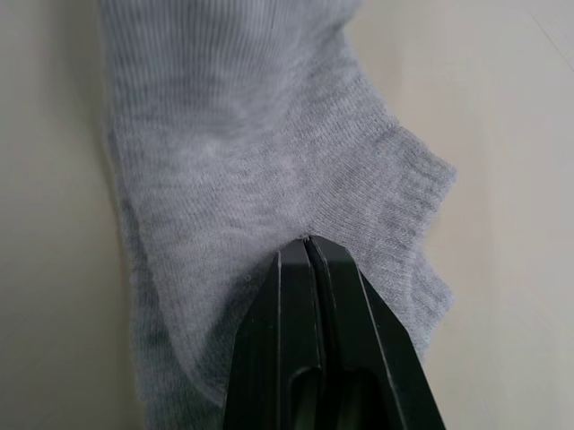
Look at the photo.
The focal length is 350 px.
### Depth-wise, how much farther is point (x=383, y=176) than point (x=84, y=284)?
Roughly 1.1 in.

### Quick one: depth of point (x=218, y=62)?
It's 2.8 in away.

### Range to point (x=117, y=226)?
That's 3.1 in.

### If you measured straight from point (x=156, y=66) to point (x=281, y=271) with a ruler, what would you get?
Around 1.9 in, point to point.

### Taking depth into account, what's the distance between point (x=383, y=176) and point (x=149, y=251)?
~2.7 in

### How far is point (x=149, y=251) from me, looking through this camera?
Roughly 3.0 in.

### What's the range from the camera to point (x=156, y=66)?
It's about 2.7 in away.

